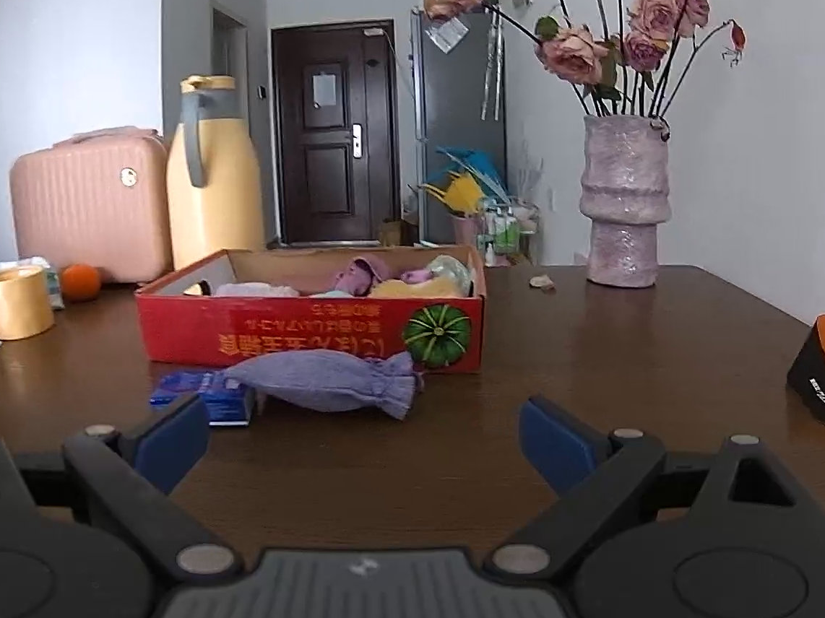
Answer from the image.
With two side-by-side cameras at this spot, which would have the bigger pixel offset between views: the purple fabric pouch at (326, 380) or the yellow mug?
The purple fabric pouch.

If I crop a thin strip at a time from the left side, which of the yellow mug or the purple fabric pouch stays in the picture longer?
The purple fabric pouch.

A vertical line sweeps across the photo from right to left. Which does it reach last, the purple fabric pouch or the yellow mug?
The yellow mug.

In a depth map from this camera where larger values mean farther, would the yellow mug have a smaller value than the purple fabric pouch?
No.

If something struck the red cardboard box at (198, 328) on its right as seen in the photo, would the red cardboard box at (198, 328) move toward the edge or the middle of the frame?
The edge.

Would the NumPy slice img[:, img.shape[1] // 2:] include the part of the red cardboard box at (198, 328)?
No.

